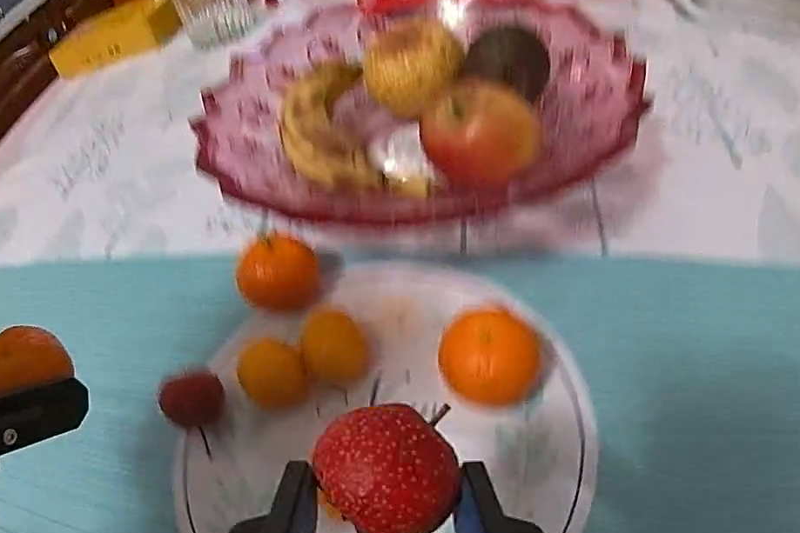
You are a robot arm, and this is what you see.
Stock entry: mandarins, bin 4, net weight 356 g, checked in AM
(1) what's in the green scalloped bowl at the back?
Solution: bowl is pink, holds assorted fruit
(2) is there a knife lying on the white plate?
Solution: No, I don't see a knife on the plate.
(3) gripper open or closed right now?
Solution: It's closed on a speckled red fruit.
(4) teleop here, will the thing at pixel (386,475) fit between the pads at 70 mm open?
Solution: yep
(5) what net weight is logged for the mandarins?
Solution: 356 g
